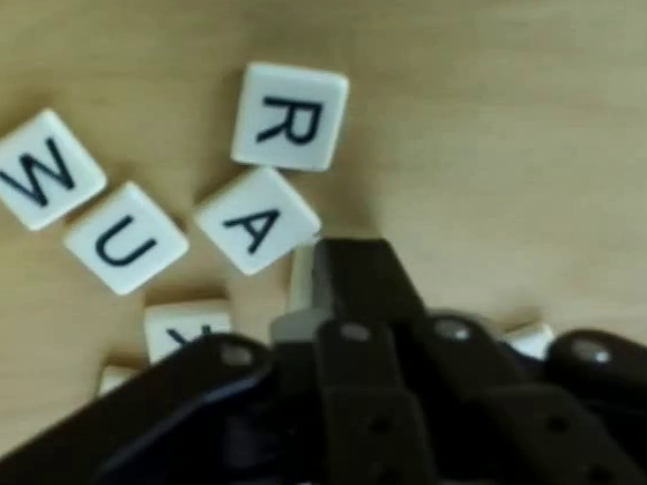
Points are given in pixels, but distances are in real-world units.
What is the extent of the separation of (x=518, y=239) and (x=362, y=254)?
1.47 inches

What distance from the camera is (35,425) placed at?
0.192 meters

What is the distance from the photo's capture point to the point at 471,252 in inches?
7.09

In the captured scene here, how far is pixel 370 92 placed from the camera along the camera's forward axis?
15.8cm

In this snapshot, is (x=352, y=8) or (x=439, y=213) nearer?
(x=352, y=8)

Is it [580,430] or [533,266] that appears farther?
[533,266]

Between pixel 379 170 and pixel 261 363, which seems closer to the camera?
pixel 261 363

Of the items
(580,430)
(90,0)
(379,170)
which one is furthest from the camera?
(379,170)

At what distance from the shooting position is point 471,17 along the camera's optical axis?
0.153 m

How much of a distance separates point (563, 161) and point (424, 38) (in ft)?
0.128

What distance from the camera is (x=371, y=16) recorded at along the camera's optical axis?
150 millimetres

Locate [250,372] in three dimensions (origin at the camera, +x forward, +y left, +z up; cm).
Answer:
(11.7, 1.0, -1.8)

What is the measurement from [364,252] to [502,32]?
1.84 inches

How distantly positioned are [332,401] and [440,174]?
0.075 metres

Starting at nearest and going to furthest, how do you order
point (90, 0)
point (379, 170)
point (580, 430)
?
point (580, 430) < point (90, 0) < point (379, 170)

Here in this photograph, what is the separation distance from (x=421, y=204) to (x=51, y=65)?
77 millimetres

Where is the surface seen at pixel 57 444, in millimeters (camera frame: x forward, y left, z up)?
(99, 32, -24)

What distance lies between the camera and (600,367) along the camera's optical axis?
0.124 metres

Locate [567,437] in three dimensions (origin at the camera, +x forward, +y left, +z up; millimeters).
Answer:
(101, -27, -22)

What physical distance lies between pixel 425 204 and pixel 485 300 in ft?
0.093

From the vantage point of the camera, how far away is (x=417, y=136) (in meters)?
0.164

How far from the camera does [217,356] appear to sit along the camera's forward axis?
11.9cm

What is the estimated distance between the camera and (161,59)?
14.8 cm
